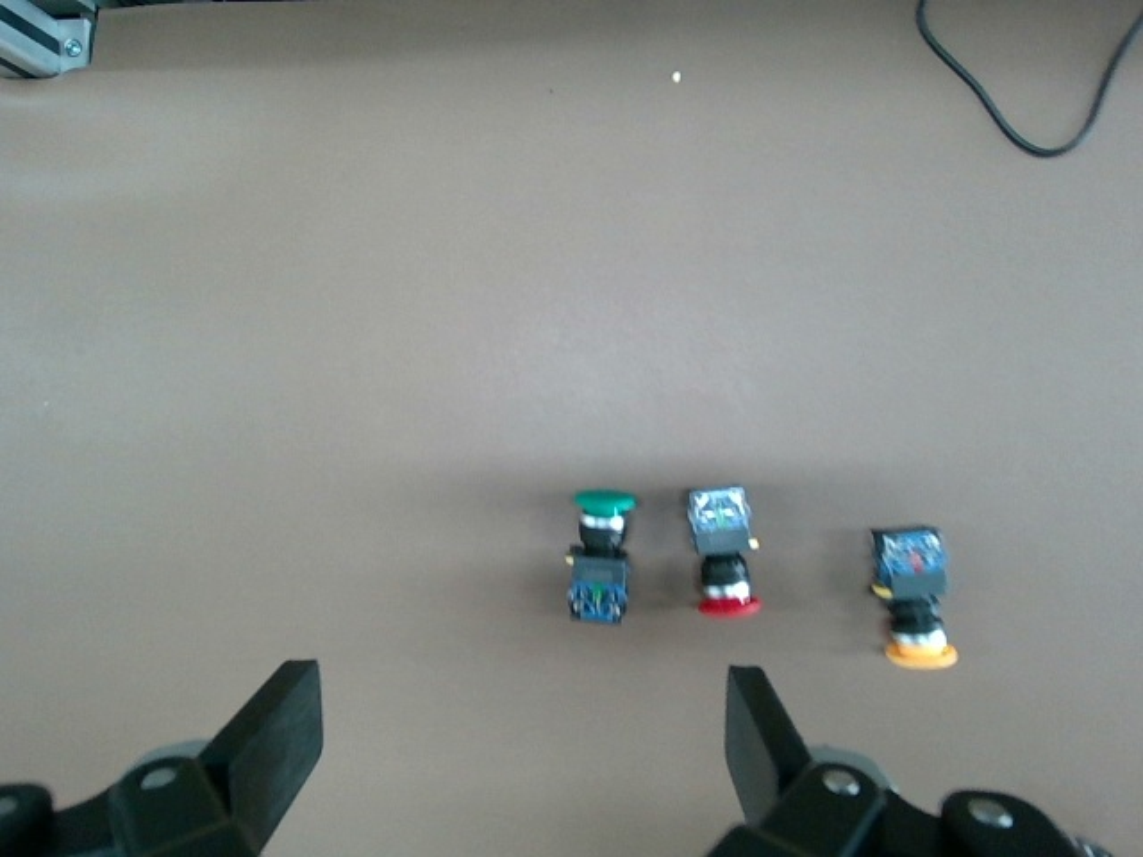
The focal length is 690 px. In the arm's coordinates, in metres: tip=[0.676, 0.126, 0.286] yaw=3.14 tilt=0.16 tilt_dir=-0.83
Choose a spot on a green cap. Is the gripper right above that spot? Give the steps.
Green cap: at (600, 500)
Going straight down, the gripper lands at: (602, 531)
Offset right in the image ~ -0.001 m
Offset up in the image ~ 0.018 m
Image right, in the arm's axes = (cos(yaw), sin(yaw)) = (cos(3.14), sin(3.14)) = (-1.000, 0.002)
Image up, in the arm's axes = (-sin(yaw), cos(yaw)) = (-0.002, -1.000)
Move = offset right * image right + offset up * image up = -0.001 * (-1.000, 0.002) + 0.018 * (-0.002, -1.000) = (0.001, -0.018) m
Target = tip + move = (0.676, 0.126) + (0.001, -0.018) = (0.677, 0.108) m
Length of the move = sqrt(0.001**2 + (-0.018)**2) = 0.018 m
Lined up (within 0.02 m)? 0.018 < 0.02, so yes
